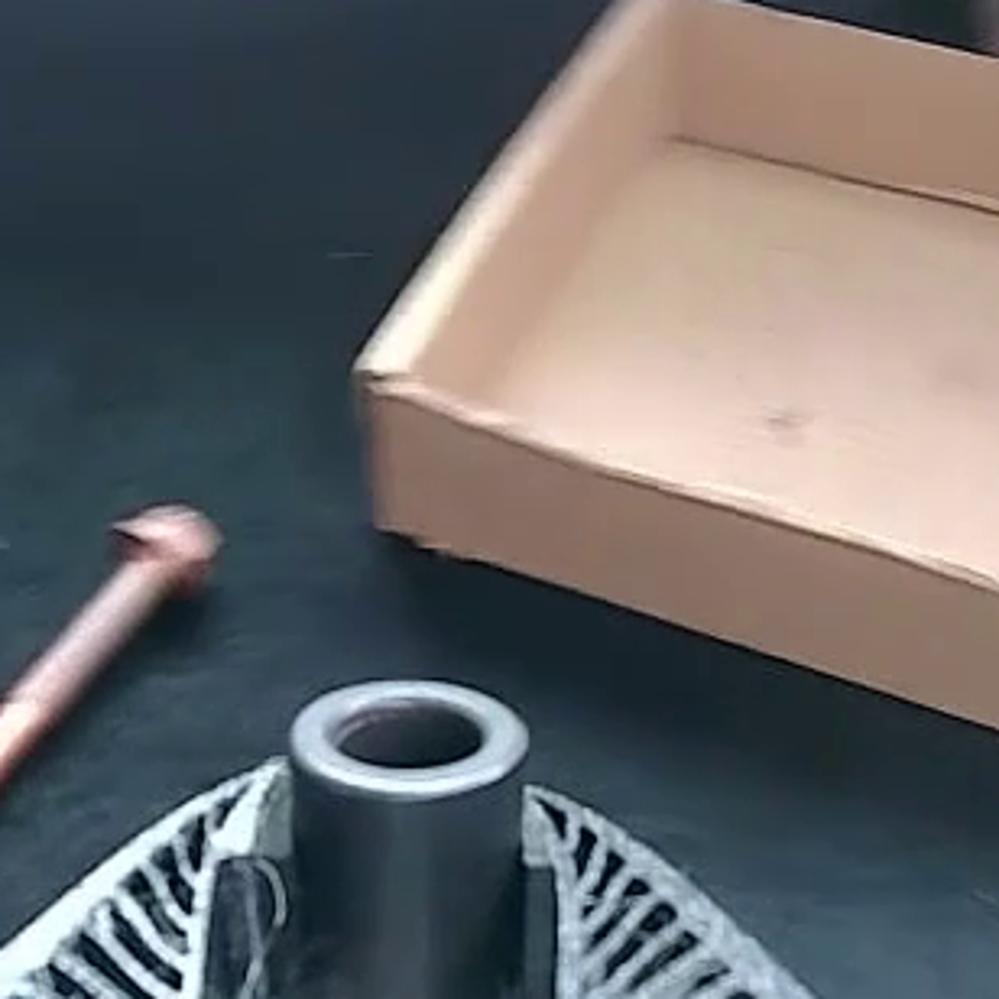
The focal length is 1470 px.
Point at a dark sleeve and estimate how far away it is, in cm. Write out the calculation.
Location: (410, 958)
Edge pixels: (295, 919), (525, 925)
Size in pixels = sqrt((525 - 295)^2 + (925 - 919)^2) = 230 px
Physical size ≈ 1.9 cm
Depth = focal length * physical size / size in pixels = 1470 * 1.9 / 230 = 12.1 cm
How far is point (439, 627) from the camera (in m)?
0.294
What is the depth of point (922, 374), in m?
0.331
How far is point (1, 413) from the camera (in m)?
0.341
